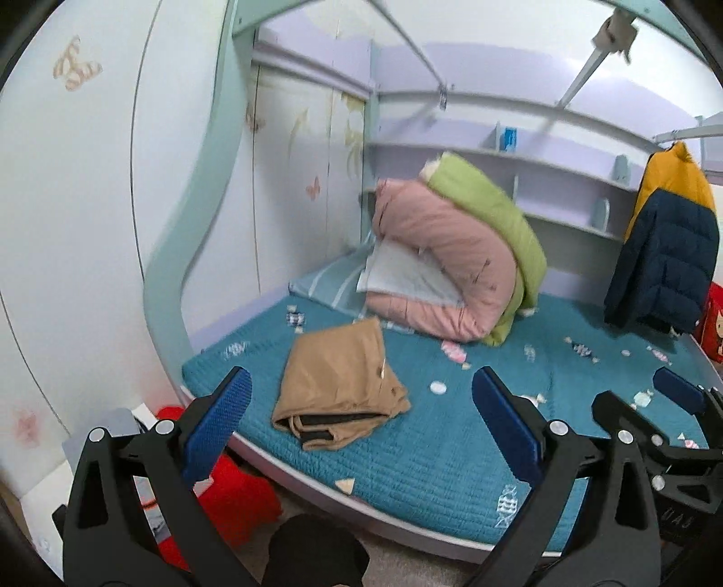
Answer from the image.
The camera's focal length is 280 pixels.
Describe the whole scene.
A bed with a teal patterned cover sits in a nook with white walls and pale purple shelves. A folded brown cloth item lies near the front of the bed, and pink and green bedding is piled toward the back. A yellow and navy jacket hangs on the right, and something red is on the floor at the lower left.
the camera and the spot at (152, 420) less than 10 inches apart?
no
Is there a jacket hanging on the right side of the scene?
Yes, a yellow and dark navy jacket is hanging on the right.
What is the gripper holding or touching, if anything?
The gripper is open and isn't holding anything.
